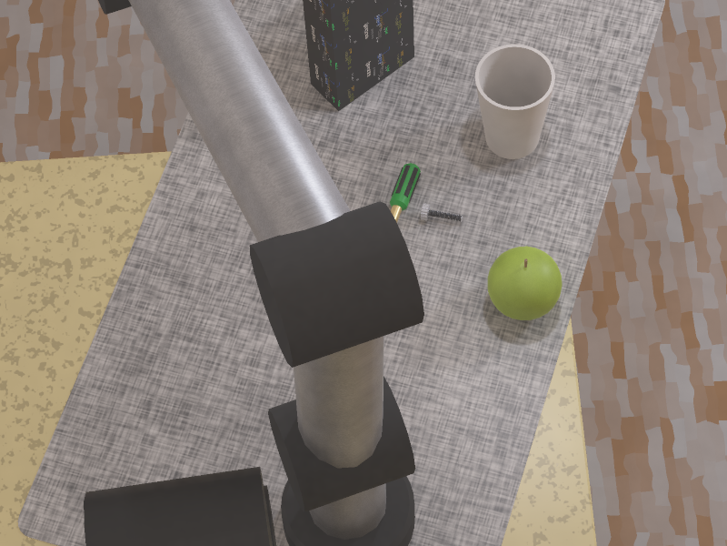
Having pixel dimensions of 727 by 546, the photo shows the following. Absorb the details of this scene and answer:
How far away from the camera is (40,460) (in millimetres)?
1791

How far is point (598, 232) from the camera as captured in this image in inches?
101.78

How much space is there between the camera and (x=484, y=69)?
1869mm

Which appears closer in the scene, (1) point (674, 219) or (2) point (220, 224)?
(2) point (220, 224)

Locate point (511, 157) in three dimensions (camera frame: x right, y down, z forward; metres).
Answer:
(0.129, -0.101, 1.917)

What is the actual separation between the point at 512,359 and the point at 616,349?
2.315 ft

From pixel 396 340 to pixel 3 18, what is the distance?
1.119m

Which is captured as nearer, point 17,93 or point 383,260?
point 383,260

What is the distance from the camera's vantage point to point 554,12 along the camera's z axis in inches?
78.60

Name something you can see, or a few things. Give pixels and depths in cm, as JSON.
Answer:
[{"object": "bolt", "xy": [437, 214], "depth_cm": 188.3}]

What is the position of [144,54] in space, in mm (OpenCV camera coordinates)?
(-274, -273, 2735)

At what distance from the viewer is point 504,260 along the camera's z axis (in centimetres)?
180.9

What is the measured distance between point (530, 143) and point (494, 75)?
67 mm

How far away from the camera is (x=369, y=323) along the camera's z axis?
1346mm

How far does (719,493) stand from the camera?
7.922 ft

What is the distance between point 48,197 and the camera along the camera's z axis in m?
1.917

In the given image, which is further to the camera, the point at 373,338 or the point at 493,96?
the point at 493,96

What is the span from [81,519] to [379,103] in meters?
0.465
